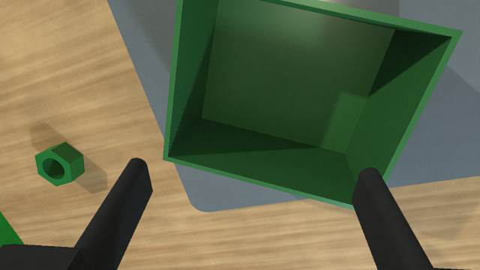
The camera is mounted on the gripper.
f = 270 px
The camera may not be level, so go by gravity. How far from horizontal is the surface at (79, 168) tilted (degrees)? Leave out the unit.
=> 90
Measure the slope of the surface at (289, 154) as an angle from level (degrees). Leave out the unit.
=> 90
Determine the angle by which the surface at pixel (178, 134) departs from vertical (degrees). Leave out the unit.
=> 0
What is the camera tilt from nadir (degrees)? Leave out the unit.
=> 25
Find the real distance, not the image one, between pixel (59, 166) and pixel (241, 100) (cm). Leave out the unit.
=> 18.3
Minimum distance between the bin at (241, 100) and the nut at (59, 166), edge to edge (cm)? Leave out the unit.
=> 11.7
